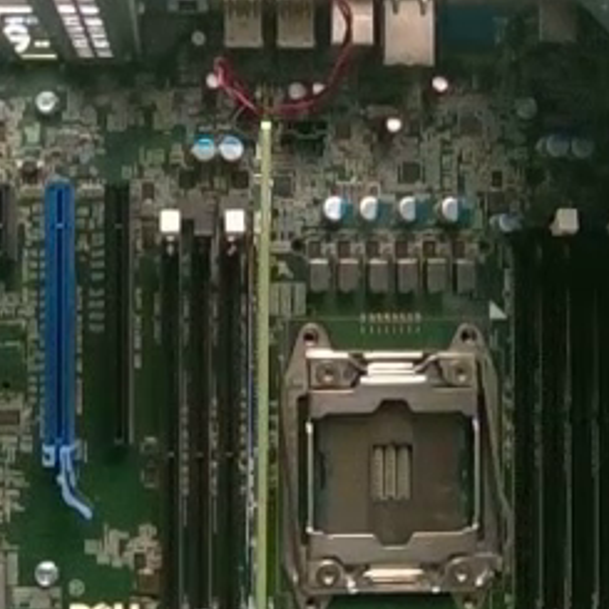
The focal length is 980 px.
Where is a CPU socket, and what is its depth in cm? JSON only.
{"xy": [389, 431], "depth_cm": 34.6}
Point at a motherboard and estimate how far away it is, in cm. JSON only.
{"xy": [95, 406], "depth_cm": 34.6}
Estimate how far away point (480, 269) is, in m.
0.351
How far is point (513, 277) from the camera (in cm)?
35.1
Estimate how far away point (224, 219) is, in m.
0.333
